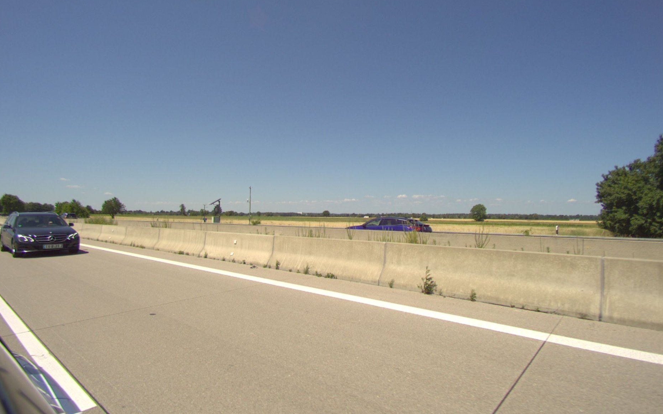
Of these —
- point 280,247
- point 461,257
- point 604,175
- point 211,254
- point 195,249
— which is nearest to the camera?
point 461,257

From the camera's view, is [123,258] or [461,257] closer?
[461,257]

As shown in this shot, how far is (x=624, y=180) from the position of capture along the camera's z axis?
2614 centimetres

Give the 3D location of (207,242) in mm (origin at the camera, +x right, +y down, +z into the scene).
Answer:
(-4048, 1116, 11551)

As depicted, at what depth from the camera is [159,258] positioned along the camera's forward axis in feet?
37.9

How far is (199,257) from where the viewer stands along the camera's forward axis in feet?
37.5

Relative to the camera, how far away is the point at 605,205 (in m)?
28.6

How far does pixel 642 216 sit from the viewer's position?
24890 mm

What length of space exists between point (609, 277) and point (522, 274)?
106cm

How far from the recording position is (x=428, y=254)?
657 cm

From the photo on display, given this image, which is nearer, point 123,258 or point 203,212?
point 123,258

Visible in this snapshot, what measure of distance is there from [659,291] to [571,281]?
912 mm

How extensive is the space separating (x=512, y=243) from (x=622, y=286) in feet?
9.66

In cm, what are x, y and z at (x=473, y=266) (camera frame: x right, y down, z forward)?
(239, 98, 603)

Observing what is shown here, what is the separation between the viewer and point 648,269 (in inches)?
180

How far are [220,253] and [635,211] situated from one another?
29.4 metres

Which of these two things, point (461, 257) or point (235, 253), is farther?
point (235, 253)

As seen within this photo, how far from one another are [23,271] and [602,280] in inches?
484

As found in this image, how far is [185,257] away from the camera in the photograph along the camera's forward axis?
37.9 ft

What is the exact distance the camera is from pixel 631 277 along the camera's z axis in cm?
468

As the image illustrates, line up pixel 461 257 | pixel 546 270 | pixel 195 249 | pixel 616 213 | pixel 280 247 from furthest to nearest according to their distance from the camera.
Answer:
pixel 616 213
pixel 195 249
pixel 280 247
pixel 461 257
pixel 546 270

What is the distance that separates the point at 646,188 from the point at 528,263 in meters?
27.0

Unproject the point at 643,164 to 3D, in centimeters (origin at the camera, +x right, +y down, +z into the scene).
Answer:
(2368, -313, 2720)
